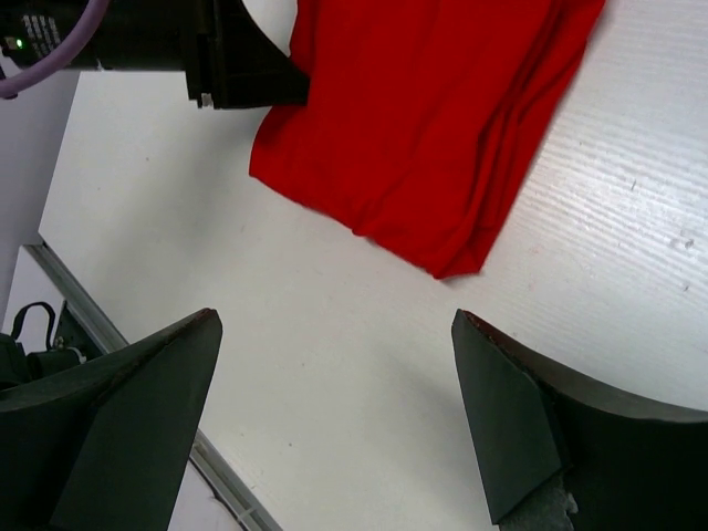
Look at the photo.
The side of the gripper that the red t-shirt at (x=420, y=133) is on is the right.
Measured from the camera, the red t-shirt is 11.1 inches away.
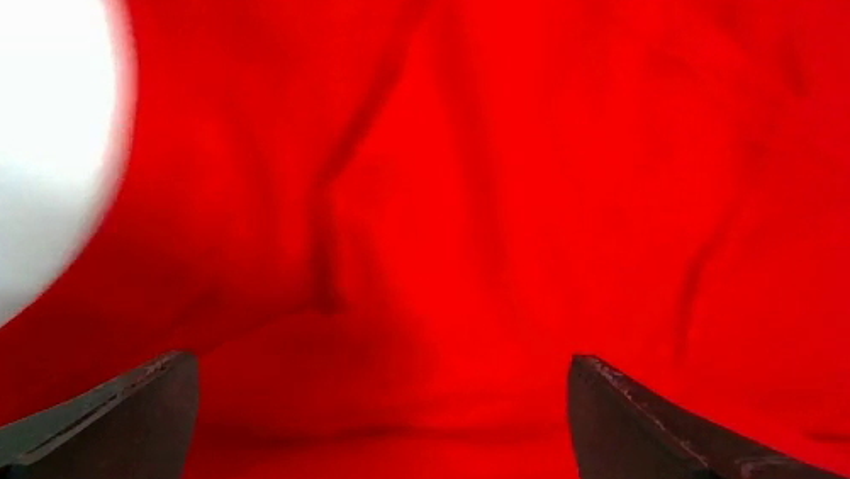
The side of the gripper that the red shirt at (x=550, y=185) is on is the right.
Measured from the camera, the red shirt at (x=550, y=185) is 10.0 inches away.
